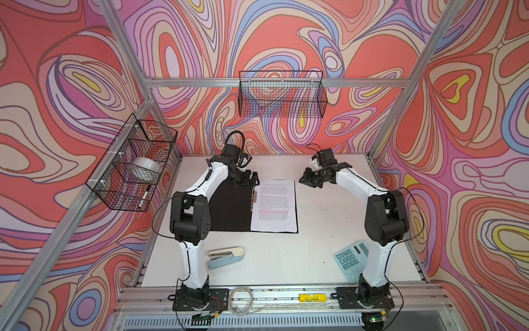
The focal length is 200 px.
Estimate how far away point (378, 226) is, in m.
0.529
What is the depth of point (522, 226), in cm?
52.9
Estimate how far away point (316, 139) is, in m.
1.211
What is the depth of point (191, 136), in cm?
115.8
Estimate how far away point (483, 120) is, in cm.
62.9
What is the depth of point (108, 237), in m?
0.717
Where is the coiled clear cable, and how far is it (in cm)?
(248, 310), 71.5 cm
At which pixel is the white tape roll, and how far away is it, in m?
(146, 162), 0.754 m
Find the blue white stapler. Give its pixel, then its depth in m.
(224, 256), 0.823 m
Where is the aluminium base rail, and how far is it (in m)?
(415, 298), 0.764 m
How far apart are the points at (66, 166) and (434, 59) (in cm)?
133.9
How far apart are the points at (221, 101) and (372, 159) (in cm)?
98.3
